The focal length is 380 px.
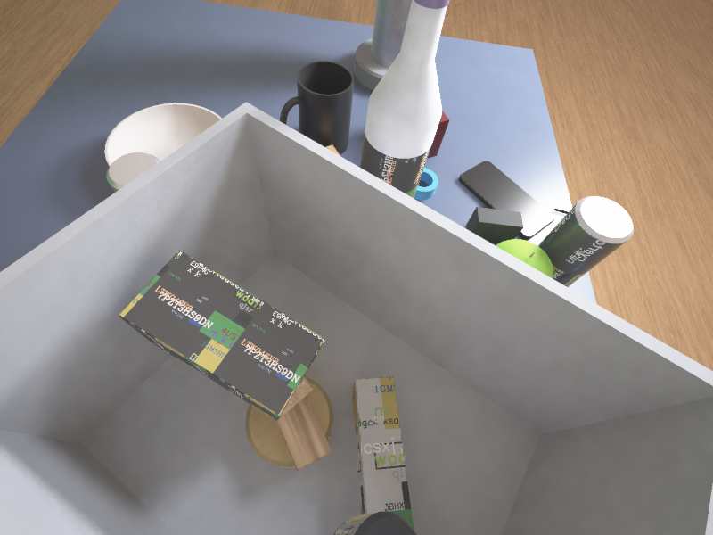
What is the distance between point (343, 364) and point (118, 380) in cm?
22.5

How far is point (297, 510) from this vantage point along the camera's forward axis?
0.358m

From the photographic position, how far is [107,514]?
10.99 inches

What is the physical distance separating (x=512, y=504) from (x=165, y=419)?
1.185 ft

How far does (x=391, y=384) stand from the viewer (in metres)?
0.377

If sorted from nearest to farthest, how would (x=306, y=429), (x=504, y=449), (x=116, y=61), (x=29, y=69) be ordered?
(x=306, y=429) → (x=504, y=449) → (x=116, y=61) → (x=29, y=69)

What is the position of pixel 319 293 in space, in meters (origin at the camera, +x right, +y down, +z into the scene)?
(-0.046, 0.033, 0.473)

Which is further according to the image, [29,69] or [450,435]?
[29,69]

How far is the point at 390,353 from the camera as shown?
443 millimetres

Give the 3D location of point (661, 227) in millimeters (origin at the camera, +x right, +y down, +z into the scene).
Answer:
(1445, -188, 1781)

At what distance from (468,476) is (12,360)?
0.399 meters

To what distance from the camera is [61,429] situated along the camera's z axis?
0.331 m

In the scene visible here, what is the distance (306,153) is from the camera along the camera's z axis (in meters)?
0.301

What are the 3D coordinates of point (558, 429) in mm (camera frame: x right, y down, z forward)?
(203, 163, 379)

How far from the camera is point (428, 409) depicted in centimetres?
41.5

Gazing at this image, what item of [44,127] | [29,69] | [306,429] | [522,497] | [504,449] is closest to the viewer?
[306,429]

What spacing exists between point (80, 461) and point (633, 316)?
5.945ft

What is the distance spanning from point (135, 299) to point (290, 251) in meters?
0.211

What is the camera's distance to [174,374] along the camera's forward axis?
1.342 ft

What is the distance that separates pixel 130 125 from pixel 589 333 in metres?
0.619

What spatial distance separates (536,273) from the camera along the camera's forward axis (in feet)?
0.839

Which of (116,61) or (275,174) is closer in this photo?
(275,174)
